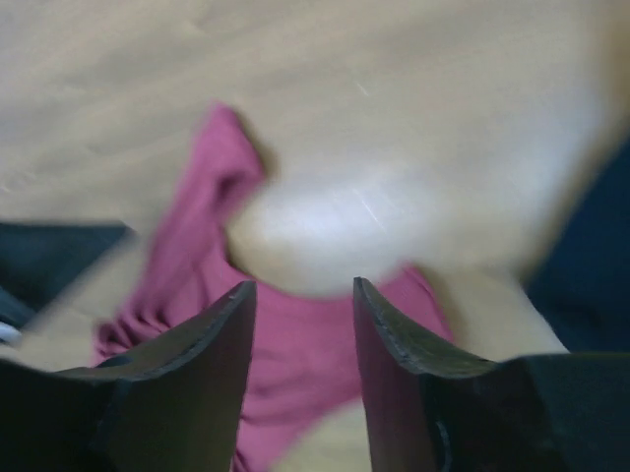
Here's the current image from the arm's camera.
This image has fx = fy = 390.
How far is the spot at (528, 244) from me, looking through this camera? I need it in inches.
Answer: 8.1
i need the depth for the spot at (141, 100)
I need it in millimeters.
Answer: 323
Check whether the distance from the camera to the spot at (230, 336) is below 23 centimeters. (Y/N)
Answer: Y
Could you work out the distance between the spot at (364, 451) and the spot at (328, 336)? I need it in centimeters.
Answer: 7.8
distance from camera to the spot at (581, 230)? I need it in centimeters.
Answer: 19.4
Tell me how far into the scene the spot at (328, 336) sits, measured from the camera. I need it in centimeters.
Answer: 25.8
